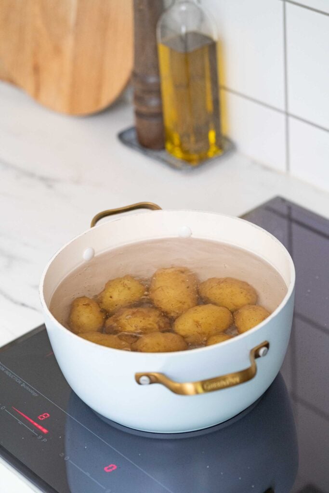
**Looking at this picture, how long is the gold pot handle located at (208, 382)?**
121 mm

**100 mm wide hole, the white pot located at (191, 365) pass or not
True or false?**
false

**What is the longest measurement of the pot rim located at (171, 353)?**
245 mm

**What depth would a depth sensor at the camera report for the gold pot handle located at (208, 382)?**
1030 mm

